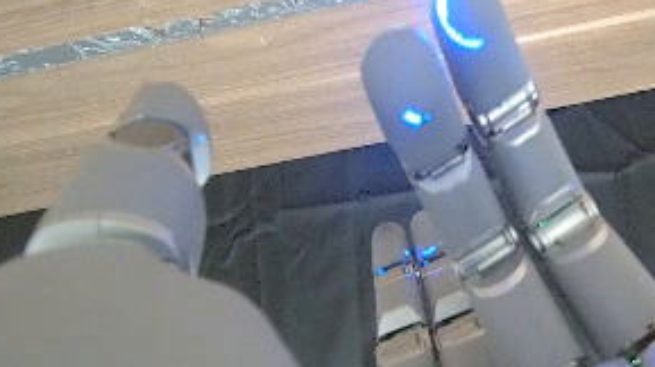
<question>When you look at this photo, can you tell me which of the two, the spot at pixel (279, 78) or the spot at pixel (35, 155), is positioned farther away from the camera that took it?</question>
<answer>The spot at pixel (35, 155).</answer>
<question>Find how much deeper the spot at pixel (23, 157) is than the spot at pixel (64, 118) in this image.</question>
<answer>0.068 m.</answer>
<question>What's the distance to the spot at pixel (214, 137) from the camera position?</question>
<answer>0.494 m.</answer>
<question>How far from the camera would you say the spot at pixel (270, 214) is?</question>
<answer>0.586 m.</answer>
